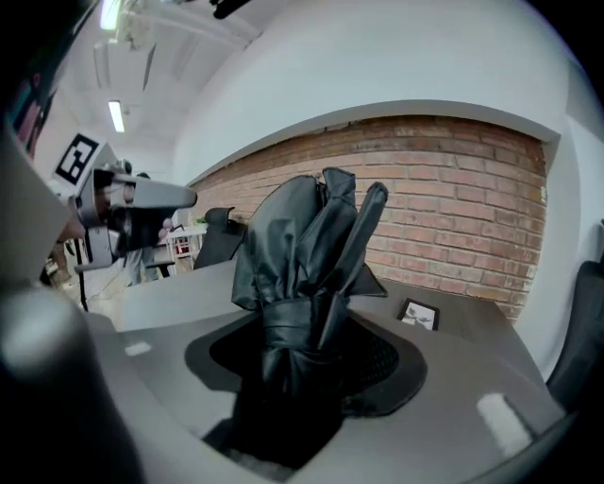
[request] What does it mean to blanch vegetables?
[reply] Boil briefly, then cool in ice water
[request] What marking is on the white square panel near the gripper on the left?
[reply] It has a black and white square marker pattern printed on it.
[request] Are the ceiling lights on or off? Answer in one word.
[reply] On
[request] Figure out whether the point at [347, 160] or the point at [172, 268] is nearer the camera.
[reply] That would be the point at [347, 160].
[request] Does the point at [179, 231] or the umbrella located at [302, 255] sit farther from the camera?
[reply] The point at [179, 231] is the farther one.
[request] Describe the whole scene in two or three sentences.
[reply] A bundled black item that looks like a folded umbrella is in the middle of the view, above a grey table. Behind it is a white wall with a recessed section of reddish brick, and a robot gripper shows on the left. Further back on the left is a room with ceiling lights, a dark chair and some clutter.
